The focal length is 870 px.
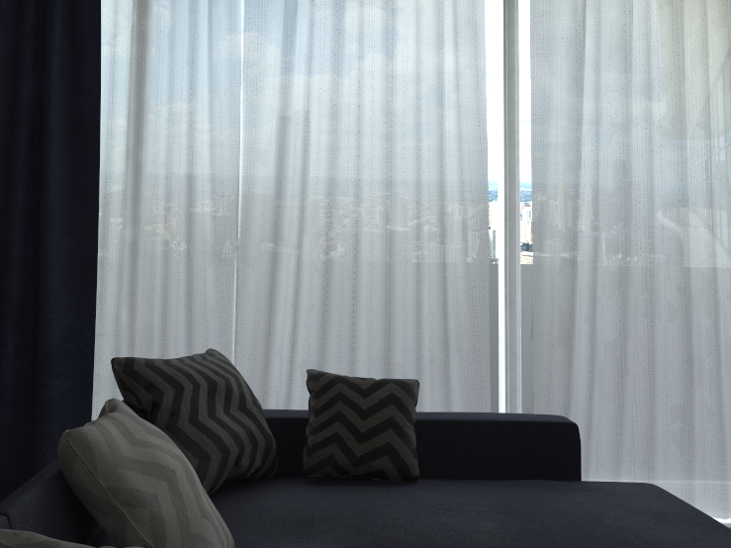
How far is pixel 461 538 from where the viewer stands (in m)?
2.46

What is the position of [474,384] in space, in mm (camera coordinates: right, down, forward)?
(471, 474, 3910)

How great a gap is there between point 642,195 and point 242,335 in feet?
6.13

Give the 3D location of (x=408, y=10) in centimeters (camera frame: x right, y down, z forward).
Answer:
(20, -121, 392)

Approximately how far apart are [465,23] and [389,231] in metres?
1.02

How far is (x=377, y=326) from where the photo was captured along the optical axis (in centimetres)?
388

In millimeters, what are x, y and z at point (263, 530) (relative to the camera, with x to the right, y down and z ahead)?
(-282, 699, 2478)

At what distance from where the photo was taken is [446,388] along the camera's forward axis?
3864 mm

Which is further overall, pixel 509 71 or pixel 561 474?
pixel 509 71

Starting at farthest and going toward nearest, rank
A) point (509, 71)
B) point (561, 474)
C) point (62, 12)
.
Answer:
point (509, 71) → point (62, 12) → point (561, 474)

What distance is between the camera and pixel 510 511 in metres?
2.69

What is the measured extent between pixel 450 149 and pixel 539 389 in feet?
3.64

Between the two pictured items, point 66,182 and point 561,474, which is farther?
point 66,182

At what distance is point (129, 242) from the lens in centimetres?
377

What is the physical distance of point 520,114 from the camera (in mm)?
4095

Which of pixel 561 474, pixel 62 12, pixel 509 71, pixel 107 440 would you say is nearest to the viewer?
pixel 107 440

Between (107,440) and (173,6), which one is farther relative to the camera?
(173,6)

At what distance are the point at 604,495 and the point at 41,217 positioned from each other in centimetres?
246

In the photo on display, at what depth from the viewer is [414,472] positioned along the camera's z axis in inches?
119

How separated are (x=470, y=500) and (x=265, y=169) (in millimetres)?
1760

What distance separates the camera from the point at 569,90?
387cm

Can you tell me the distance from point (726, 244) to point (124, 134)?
2.72m

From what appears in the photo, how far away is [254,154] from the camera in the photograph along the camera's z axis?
382cm
